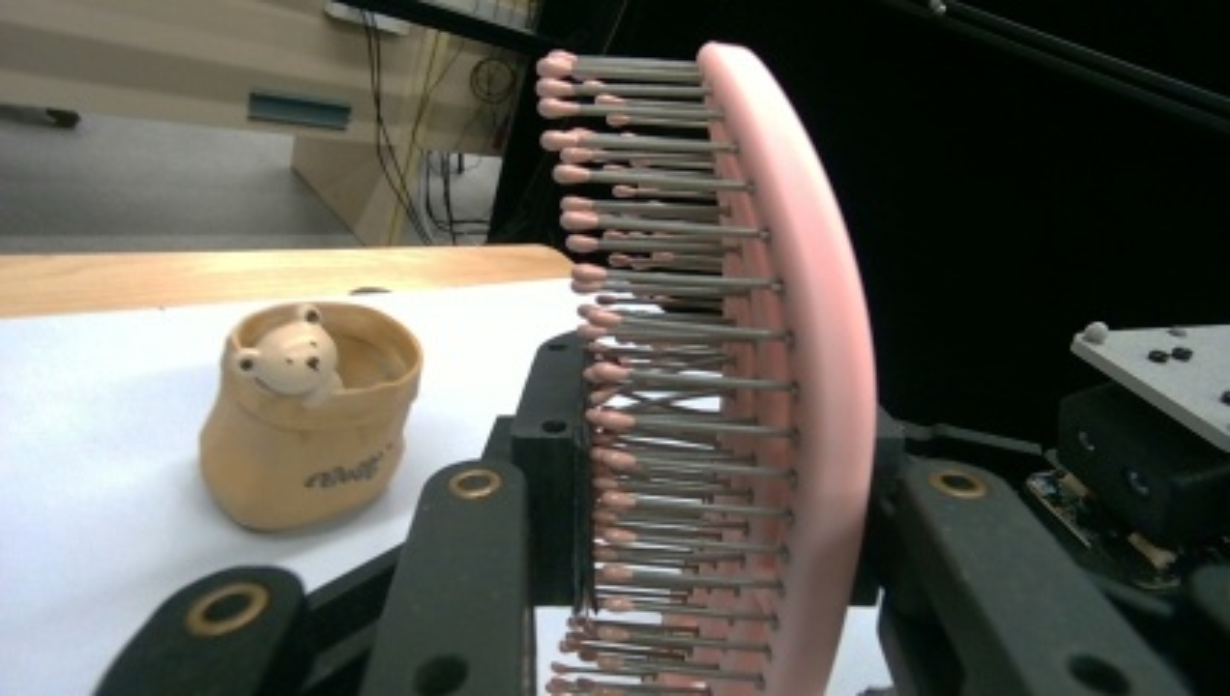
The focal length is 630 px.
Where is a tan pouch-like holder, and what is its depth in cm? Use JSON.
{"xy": [300, 456], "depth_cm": 25.2}
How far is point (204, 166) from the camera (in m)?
1.789
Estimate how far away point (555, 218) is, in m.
1.551
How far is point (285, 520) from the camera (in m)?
0.265
